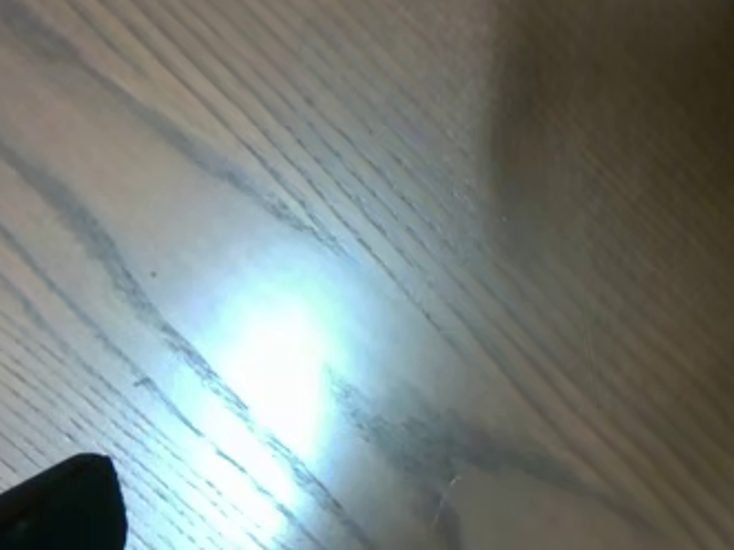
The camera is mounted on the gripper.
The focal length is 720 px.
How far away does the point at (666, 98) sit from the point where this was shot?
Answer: around 22.7 cm
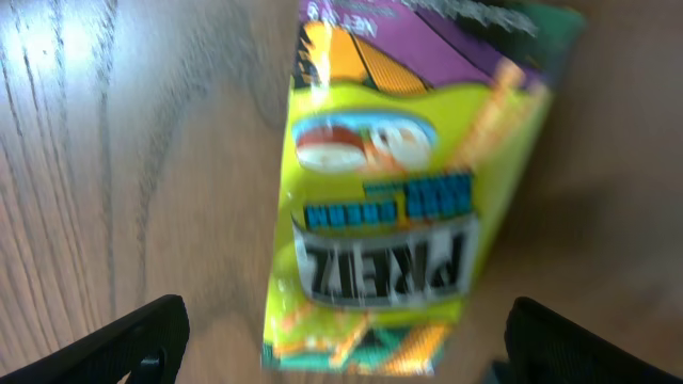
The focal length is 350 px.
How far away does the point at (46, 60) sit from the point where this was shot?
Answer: around 11.1 cm
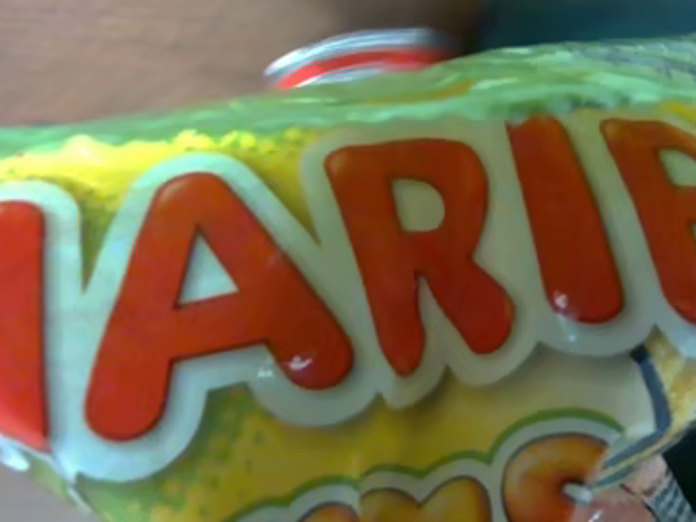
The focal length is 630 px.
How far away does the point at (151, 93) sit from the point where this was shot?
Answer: around 27.2 cm
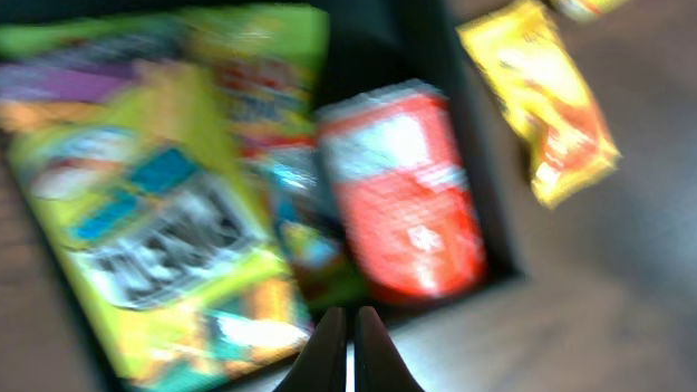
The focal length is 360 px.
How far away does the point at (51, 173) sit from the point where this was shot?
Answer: around 13.1 cm
